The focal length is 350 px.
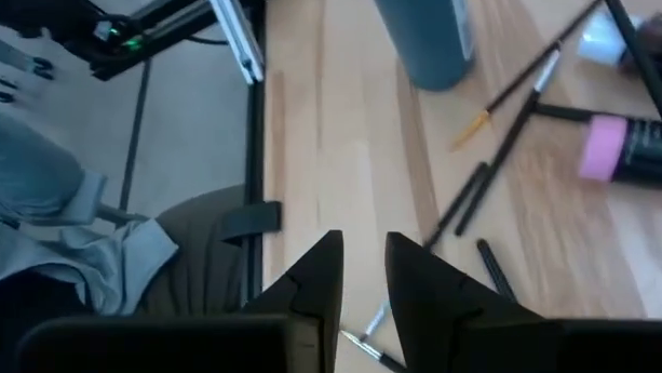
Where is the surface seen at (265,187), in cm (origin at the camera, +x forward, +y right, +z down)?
(30.5, -5.7, 0.1)

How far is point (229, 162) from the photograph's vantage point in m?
1.51

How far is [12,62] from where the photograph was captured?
259.1 centimetres

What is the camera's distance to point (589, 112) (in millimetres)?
205

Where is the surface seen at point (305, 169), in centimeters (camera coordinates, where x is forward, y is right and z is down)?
(29.1, -2.1, -1.4)

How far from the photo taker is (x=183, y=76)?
187.7 centimetres

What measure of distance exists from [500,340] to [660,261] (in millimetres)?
191

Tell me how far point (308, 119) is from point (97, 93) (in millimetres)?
2525

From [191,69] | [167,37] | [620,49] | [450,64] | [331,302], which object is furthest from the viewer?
[191,69]

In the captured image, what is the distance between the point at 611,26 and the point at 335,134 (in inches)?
7.30

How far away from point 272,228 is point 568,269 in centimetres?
19.9

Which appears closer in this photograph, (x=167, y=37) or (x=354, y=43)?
(x=354, y=43)

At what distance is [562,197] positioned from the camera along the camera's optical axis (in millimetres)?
202

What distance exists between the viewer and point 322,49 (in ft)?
1.06

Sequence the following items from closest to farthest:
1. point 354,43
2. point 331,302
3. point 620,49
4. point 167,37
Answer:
point 331,302, point 620,49, point 354,43, point 167,37

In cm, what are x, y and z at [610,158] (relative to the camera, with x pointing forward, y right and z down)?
(17.2, 13.9, -1.4)

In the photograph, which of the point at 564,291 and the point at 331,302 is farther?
the point at 564,291

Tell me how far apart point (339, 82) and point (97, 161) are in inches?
85.78

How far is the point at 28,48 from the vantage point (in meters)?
2.98

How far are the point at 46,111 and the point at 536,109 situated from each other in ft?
10.63

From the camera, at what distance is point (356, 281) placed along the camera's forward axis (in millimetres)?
242

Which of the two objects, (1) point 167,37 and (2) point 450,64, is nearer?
(2) point 450,64

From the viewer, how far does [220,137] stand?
1585mm
